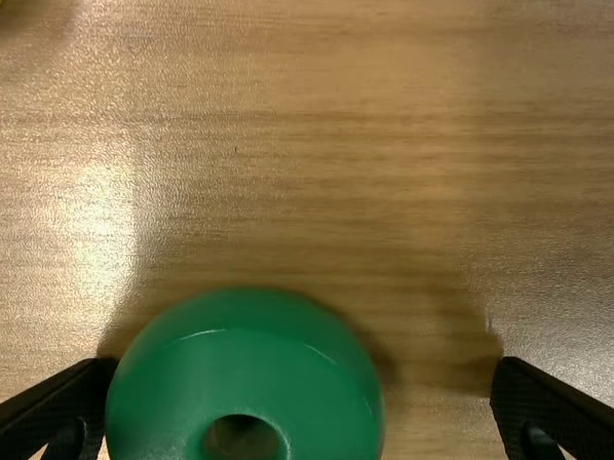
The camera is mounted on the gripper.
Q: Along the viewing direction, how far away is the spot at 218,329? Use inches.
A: 2.9 inches.
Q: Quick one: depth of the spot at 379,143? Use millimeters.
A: Its depth is about 84 millimeters.
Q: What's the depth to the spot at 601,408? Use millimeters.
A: The depth is 67 millimeters.
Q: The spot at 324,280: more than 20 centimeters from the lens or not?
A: no
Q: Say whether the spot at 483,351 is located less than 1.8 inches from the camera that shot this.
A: no
